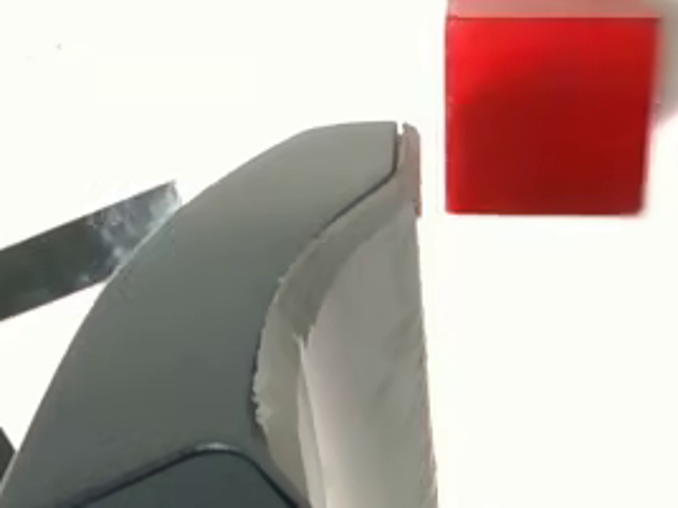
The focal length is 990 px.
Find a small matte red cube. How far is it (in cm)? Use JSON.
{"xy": [550, 66], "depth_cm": 18.3}
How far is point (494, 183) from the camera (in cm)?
19.2
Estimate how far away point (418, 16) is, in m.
0.222
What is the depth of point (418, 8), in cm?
22.2
